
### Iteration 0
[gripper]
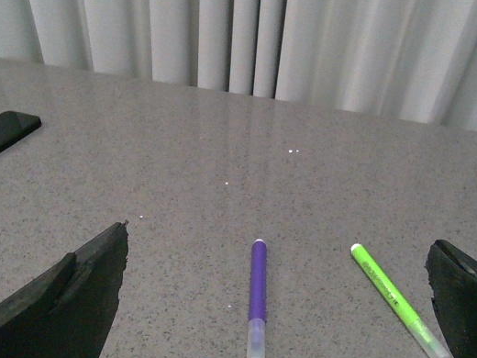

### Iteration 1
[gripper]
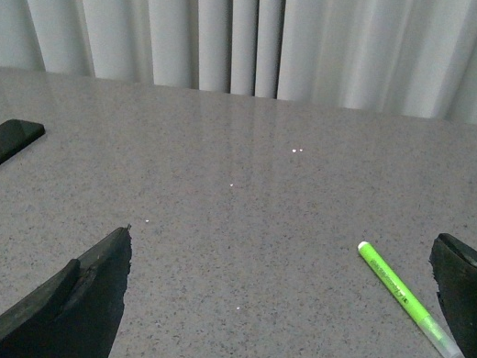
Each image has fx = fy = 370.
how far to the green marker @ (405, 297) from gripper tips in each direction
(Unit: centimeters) right: 14.4; down: 21.5; forward: 15.6
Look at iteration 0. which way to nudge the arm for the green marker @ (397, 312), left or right right
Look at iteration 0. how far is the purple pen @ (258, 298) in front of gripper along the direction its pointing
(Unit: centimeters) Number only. 15.1
